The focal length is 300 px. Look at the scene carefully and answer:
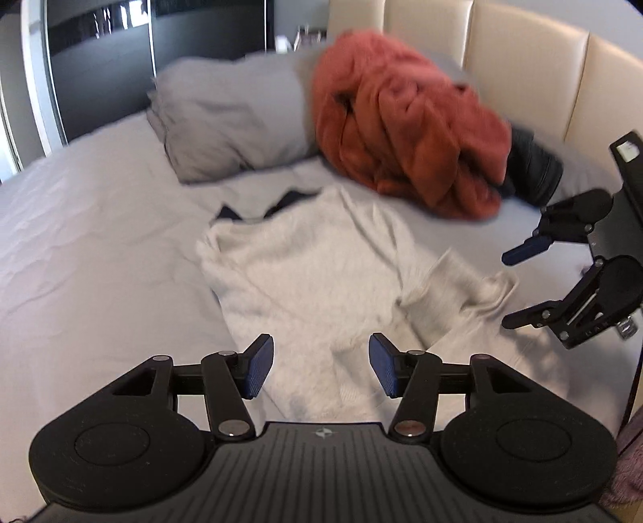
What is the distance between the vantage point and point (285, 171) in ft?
1.911

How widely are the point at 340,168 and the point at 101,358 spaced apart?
0.505 m

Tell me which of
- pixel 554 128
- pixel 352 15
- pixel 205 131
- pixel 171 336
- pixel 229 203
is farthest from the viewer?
pixel 352 15

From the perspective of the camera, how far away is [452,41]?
2.820ft

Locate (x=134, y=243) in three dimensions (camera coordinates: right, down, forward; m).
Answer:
(-0.304, -0.043, 0.417)

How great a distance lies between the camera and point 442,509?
0.037 metres

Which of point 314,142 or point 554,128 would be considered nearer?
point 314,142

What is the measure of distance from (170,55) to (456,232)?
2.285m

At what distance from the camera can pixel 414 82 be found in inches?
16.97

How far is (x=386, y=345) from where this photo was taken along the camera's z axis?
12.0cm

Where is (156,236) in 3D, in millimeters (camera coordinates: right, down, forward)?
(-268, -54, 429)

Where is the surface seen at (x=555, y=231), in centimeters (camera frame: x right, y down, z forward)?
(23.0, -3.8, 23.3)

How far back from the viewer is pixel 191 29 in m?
1.504

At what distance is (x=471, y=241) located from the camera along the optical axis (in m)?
0.444

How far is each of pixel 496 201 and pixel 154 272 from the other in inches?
23.02

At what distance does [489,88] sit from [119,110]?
7.503 feet

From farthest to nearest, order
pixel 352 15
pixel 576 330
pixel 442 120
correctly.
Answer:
1. pixel 352 15
2. pixel 442 120
3. pixel 576 330

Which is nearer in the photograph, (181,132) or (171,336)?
(171,336)

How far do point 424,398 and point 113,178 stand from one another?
79.8 cm

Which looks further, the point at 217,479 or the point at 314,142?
the point at 314,142

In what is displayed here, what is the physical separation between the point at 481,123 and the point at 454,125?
56mm

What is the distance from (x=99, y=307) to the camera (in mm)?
322

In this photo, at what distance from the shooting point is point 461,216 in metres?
0.477
